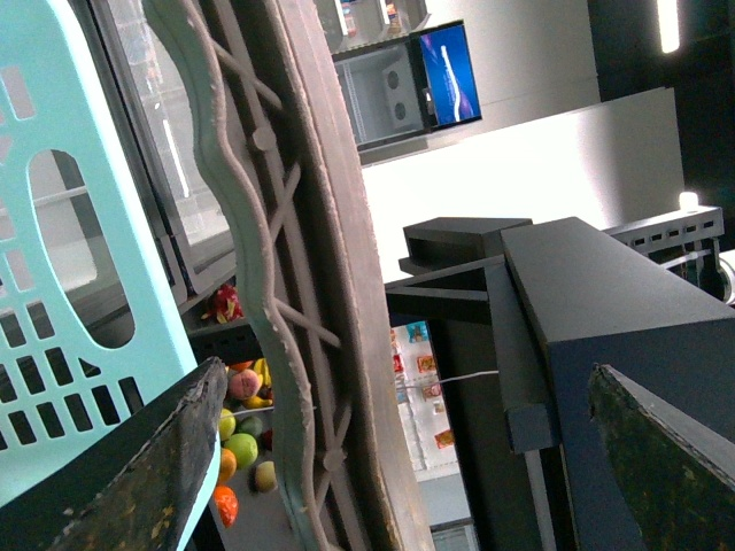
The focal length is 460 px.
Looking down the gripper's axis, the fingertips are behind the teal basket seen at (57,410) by 0.106m.
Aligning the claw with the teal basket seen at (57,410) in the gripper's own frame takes 0.181m to the left and 0.121m down.
